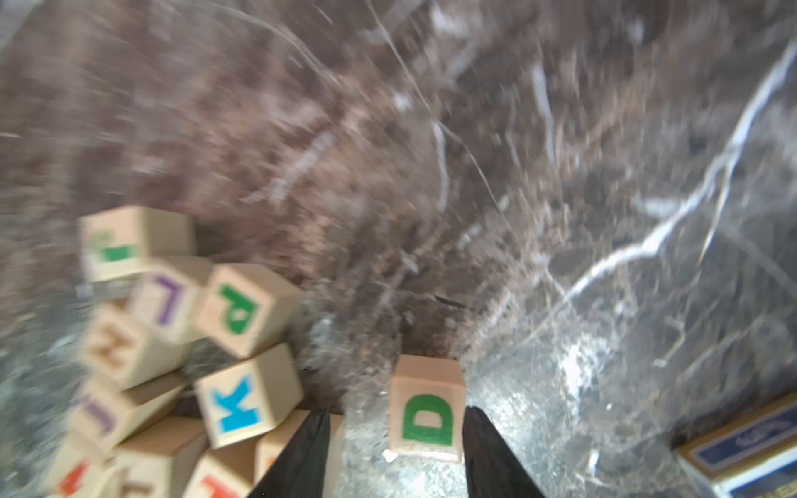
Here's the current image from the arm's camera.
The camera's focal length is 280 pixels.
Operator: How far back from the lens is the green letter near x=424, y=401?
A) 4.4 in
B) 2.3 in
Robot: A)
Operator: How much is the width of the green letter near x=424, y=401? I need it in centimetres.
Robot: 2.0 cm.
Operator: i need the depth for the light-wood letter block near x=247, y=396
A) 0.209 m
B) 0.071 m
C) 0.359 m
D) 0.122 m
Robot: D)
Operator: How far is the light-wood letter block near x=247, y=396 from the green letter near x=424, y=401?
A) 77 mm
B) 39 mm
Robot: A)
